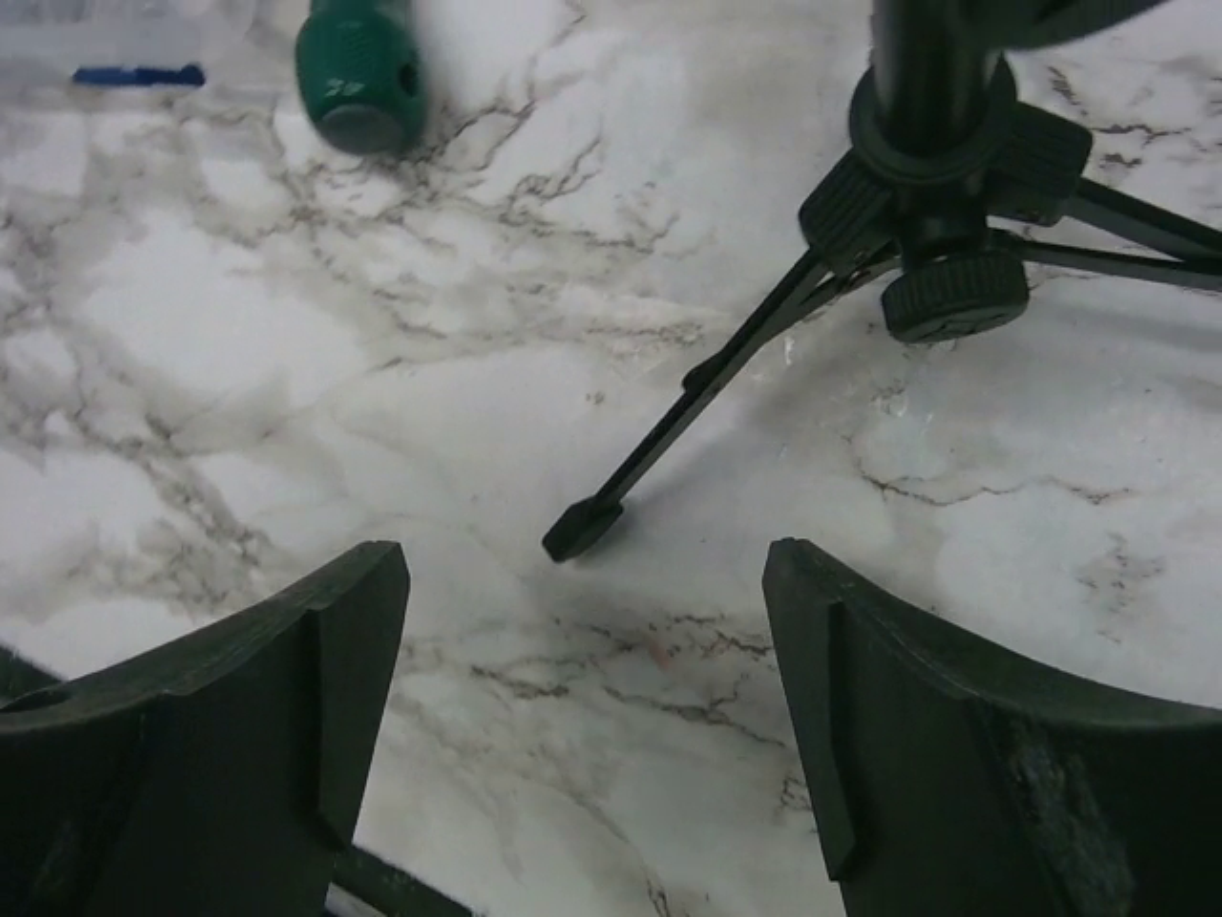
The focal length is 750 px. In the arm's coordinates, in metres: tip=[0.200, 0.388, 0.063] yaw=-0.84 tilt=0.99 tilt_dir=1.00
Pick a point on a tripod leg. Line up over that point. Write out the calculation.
Tripod leg: at (657, 444)
Spot straight below the gripper: (661, 550)
Offset right in the picture ≈ 0.006 m
Offset up in the picture ≈ 0.025 m
Picture right, in the arm's axes = (cos(yaw), sin(yaw)) = (cos(-0.84), sin(-0.84)) = (0.667, -0.745)
Picture up, in the arm's axes = (-sin(yaw), cos(yaw)) = (0.745, 0.667)
Move = offset right × picture right + offset up × picture up = 0.006 × (0.667, -0.745) + 0.025 × (0.745, 0.667) = (0.023, 0.012) m
New position = tip + move = (0.200, 0.388) + (0.023, 0.012) = (0.223, 0.400) m
Length of the move = √(0.023² + 0.012²) = 0.026 m
Lined up already (within 0.02 m)? 0.026 ≥ 0.02, so no
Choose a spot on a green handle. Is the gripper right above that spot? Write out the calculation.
Green handle: at (363, 77)
Spot straight below the gripper: (661, 550)
Offset right in the picture ≈ -0.068 m
Offset up in the picture ≈ 0.124 m
Picture right, in the arm's axes = (cos(yaw), sin(yaw)) = (cos(-0.84), sin(-0.84)) = (0.667, -0.745)
Picture up, in the arm's axes = (-sin(yaw), cos(yaw)) = (0.745, 0.667)
Move = offset right × picture right + offset up × picture up = -0.068 × (0.667, -0.745) + 0.124 × (0.745, 0.667) = (0.047, 0.133) m
New position = tip + move = (0.200, 0.388) + (0.047, 0.133) = (0.247, 0.521) m
Length of the move = √(0.047² + 0.133²) = 0.141 m
Lined up (within 0.02 m)? 0.141 ≥ 0.02, so no
